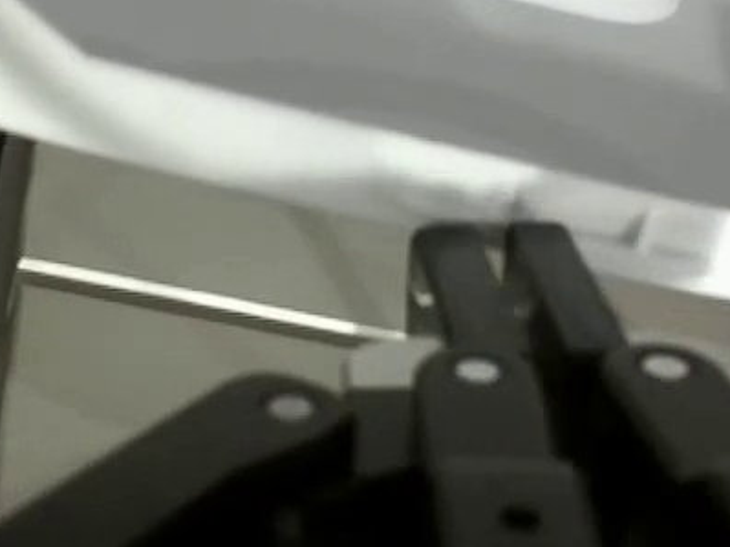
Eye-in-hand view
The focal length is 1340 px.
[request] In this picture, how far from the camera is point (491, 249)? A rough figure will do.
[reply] It's 173 millimeters away.
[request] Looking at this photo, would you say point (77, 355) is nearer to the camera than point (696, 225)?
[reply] No.
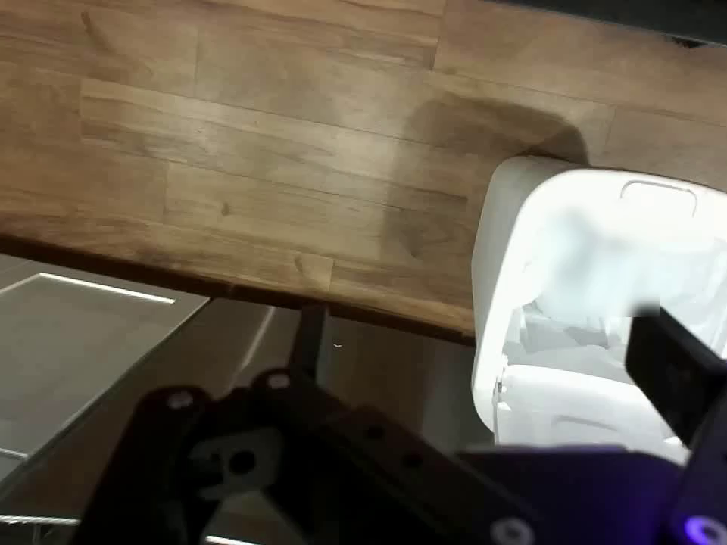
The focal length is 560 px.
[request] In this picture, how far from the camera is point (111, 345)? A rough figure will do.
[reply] It's 1010 millimeters away.
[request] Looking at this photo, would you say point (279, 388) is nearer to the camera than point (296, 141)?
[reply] Yes.
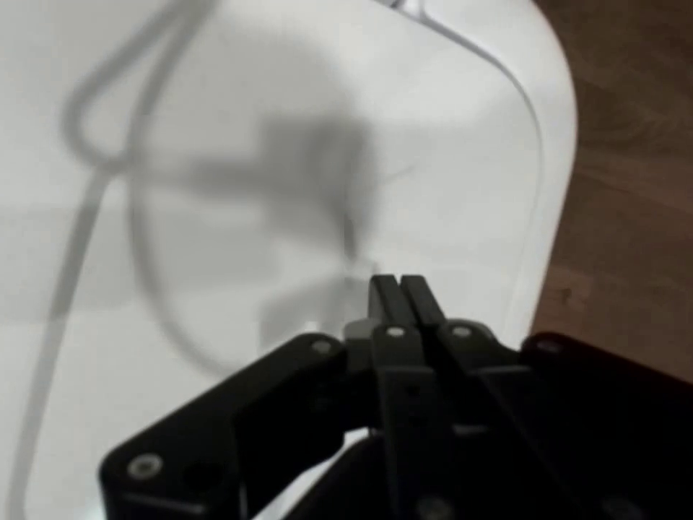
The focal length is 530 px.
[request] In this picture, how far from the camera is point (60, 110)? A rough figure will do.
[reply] It's 204 millimeters away.
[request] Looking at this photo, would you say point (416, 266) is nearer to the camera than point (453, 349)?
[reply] No.
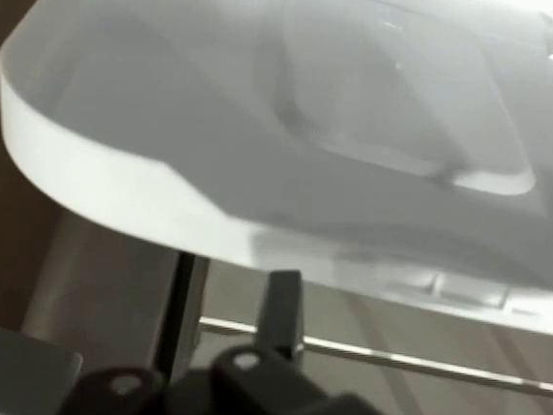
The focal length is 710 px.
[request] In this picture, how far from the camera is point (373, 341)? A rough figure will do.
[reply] It's 342 millimeters away.
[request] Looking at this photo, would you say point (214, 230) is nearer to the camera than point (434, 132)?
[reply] Yes.
